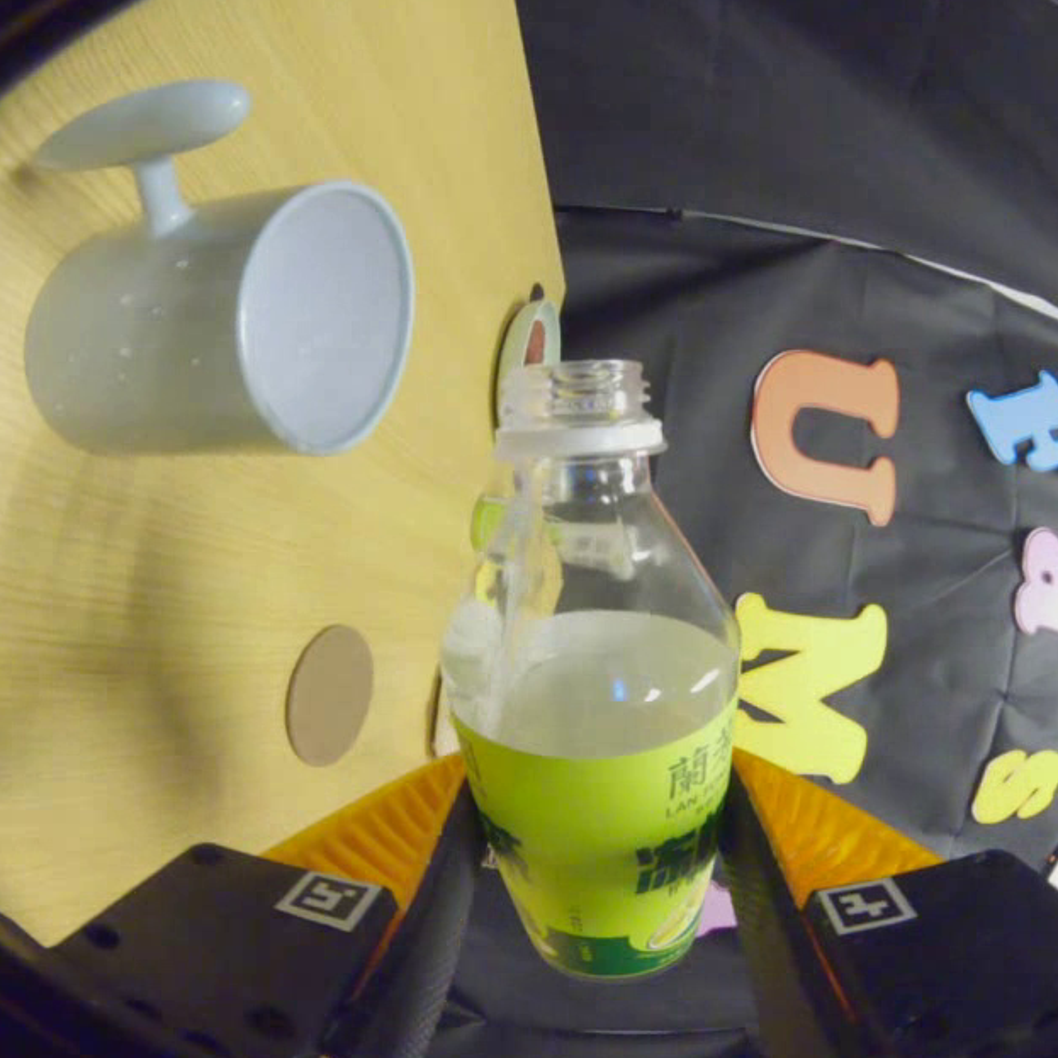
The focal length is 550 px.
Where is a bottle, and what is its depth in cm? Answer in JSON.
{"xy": [591, 637], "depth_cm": 10.0}
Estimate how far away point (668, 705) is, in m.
0.097
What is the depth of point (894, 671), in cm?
79.2
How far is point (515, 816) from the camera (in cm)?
10.3
